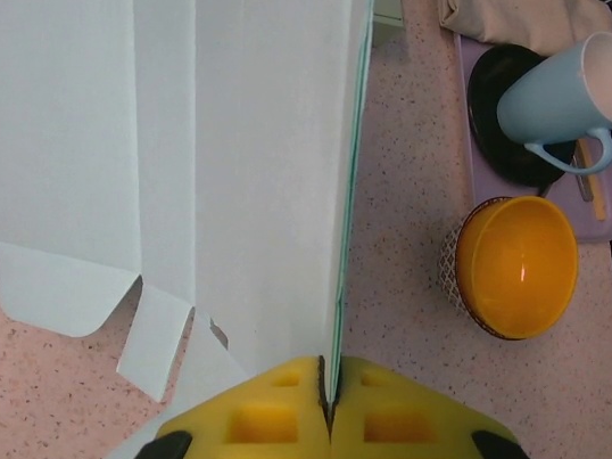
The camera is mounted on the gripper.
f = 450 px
Determine whether the spot at pixel (345, 398) or the spot at pixel (57, 95) is closer to the camera.
(a) the spot at pixel (57, 95)
(b) the spot at pixel (345, 398)
b
Determine whether the spot at pixel (588, 0) or the spot at pixel (141, 24) is closer to the camera.
(a) the spot at pixel (588, 0)
(b) the spot at pixel (141, 24)
b
Determine whether the spot at pixel (480, 385) or the spot at pixel (121, 379) is closer to the camera.
(a) the spot at pixel (480, 385)
(b) the spot at pixel (121, 379)
b
I want to know how far the spot at pixel (118, 148) is from the camera.
(a) 7.4 cm
(b) 12.3 cm
(c) 20.6 cm
(d) 4.4 cm
c
How distant is the spot at pixel (345, 398) from the spot at pixel (57, 95)?
(a) 20.4 cm
(b) 33.2 cm
a
Based on this photo, what's the distance between the spot at pixel (121, 379) and the spot at pixel (141, 24)?
(a) 74.2 cm
(b) 40.4 cm
(c) 22.0 cm
(d) 12.0 cm
c
